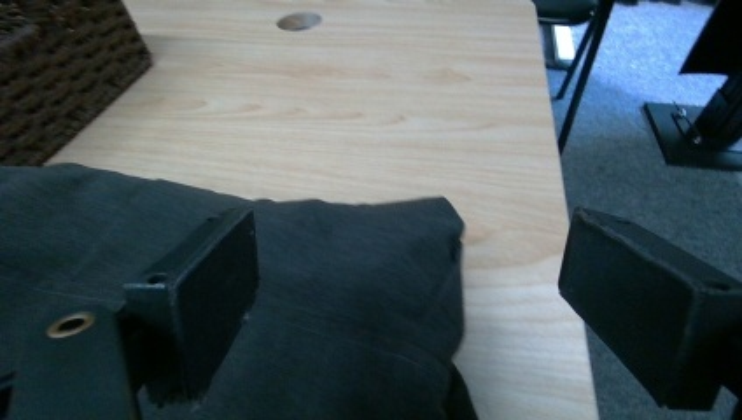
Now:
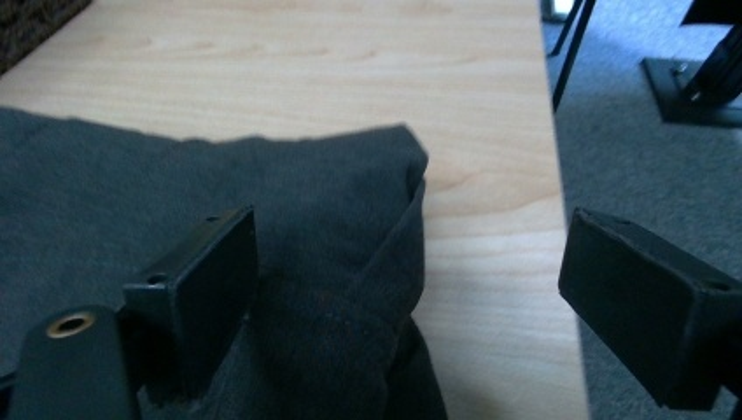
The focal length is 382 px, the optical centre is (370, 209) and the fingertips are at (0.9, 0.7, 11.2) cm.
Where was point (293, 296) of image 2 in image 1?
[369, 341]
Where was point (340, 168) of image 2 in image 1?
[394, 233]
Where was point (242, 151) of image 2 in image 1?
[305, 212]
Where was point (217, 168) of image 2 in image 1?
[287, 228]
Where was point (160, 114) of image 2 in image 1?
[218, 171]
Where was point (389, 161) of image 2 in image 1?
[434, 229]
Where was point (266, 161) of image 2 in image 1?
[328, 223]
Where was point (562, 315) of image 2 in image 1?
[577, 358]
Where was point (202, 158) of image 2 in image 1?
[273, 218]
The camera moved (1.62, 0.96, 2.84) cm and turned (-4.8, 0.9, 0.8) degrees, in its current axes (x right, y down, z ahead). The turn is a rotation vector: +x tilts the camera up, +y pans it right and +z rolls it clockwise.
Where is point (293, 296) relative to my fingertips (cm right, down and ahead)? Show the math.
Match in image 1: (369, 341)
Lens distortion: small
With the camera's turn undone = (369, 341) rotated by (4.8, -0.9, -0.8) degrees = (365, 306)
Disparity in x = 365 - 293 = 72 px
Pixels from centre = 365 - 370 = -5 px
Depth = (focal length · move right - pixels from centre · move ahead) / disparity = (382 · 1.62 - (-5) · 2.84) / 72 = (618.84 - (-14.2)) / 72 = 633.04 / 72 = 8.8 cm
Right of the camera = (x - centre x) · depth / focal length = (293 - 370) · 8.8 / 382 = -1.8 cm
Down from the camera = (y - centre y) · depth / focal length = (296 - 209) · 8.8 / 382 = 2.0 cm
From the fingertips = (right, down, depth) - fingertips = (-1.8, 2.0, 8.8) - (0.9, 0.7, 11.2) = (-2.7, 1.3, -2.4) cm
Between the fingers? maybe
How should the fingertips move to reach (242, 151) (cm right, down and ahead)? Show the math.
Match in image 1: (305, 212)
Lens distortion: small
With the camera's turn undone = (305, 212) rotated by (4.8, -0.9, -0.8) degrees = (298, 181)
Disparity in x = 298 - 242 = 56 px
Pixels from centre = 298 - 370 = -72 px
Depth = (focal length · move right - pixels from centre · move ahead) / disparity = (382 · 1.62 - (-72) · 2.84) / 56 = (618.84 - (-204.48)) / 56 = 823.32 / 56 = 14.7 cm
Right of the camera = (x - centre x) · depth / focal length = (242 - 370) · 14.7 / 382 = -4.9 cm
Down from the camera = (y - centre y) · depth / focal length = (151 - 209) · 14.7 / 382 = -2.2 cm
From the fingertips = (right, down, depth) - fingertips = (-4.9, -2.2, 14.7) - (0.9, 0.7, 11.2) = (-5.8, -2.9, 3.5) cm
Between the fingers? no
